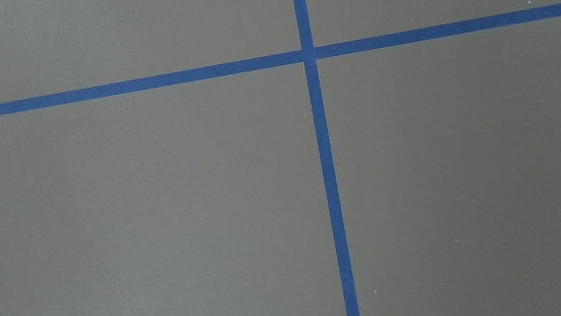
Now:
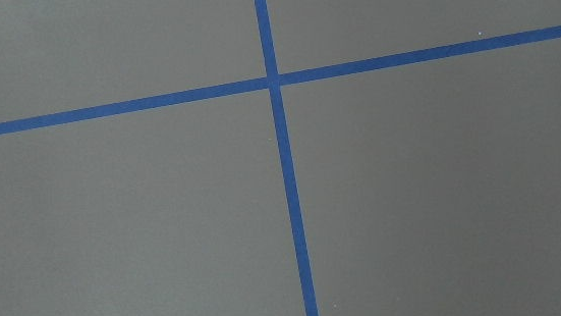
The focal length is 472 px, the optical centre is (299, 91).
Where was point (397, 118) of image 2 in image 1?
[441, 93]
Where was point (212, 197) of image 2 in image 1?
[244, 177]
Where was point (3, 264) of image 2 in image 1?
[25, 247]
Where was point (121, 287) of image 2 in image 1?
[149, 272]
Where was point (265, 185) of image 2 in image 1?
[300, 164]
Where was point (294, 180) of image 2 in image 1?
[331, 159]
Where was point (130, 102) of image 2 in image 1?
[158, 77]
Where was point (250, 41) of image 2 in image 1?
[284, 12]
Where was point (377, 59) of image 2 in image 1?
[419, 30]
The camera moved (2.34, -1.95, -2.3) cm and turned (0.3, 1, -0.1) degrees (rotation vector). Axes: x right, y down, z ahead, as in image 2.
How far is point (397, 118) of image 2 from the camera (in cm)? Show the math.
In image 1: (441, 93)
Lens distortion: small
Corrected for the turn = (441, 93) rotated by (-0.3, -1, 0.1) degrees = (432, 96)
Shift in x = 432 - 397 = 35 px
Pixels from centre = 432 - 299 = 133 px
Depth = (focal length · move right - pixels from centre · move ahead) / shift = (472 · 2.34 - 133 · (-2.3)) / 35 = (1104.48 - (-305.9)) / 35 = 1410.38 / 35 = 40.3 cm
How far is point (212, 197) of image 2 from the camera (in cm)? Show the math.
In image 1: (244, 177)
Lens distortion: small
Corrected for the turn = (244, 177) rotated by (-0.3, -1, 0.1) degrees = (235, 180)
Shift in x = 235 - 212 = 23 px
Pixels from centre = 235 - 299 = -64 px
Depth = (focal length · move right - pixels from centre · move ahead) / shift = (472 · 2.34 - (-64) · (-2.3)) / 23 = (1104.48 - 147.2) / 23 = 957.28 / 23 = 41.6 cm
